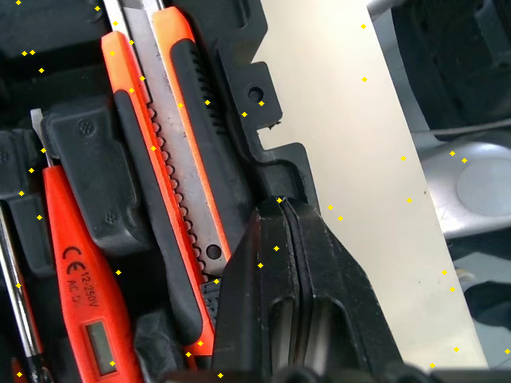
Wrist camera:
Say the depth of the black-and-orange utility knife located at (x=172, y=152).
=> Somewhere near 97 mm.
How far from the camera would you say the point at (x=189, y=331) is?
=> Looks like 96 mm.
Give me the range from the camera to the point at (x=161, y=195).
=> That's 94 mm.
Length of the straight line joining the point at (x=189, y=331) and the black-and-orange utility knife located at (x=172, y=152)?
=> Looks like 55 mm.
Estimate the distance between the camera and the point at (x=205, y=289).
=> 96 mm from the camera.
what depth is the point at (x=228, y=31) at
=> Close to 95 mm.
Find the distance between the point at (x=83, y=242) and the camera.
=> About 92 mm.
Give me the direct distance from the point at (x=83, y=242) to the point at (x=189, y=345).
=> Close to 44 mm.
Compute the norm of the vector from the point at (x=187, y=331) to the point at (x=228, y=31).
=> My estimate is 92 mm.
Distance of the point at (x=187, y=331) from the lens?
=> It's about 96 mm away.
